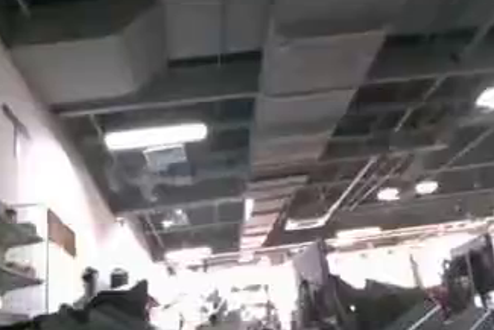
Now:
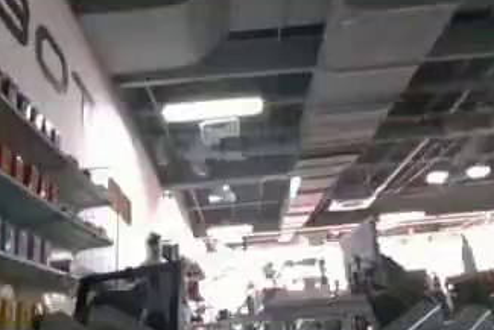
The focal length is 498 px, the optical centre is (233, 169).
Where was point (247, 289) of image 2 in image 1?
[200, 314]
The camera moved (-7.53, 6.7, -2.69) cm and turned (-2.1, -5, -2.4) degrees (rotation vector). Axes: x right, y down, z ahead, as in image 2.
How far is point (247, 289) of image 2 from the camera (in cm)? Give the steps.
Same point in image 1: (200, 314)
Lens distortion: small
With the camera's turn undone = (200, 314) rotated by (2.1, 5, 2.4) degrees = (238, 293)
Shift in x = 238 − 247 = -9 px, too small to triangulate
Estimated depth ≈ 489.9 cm
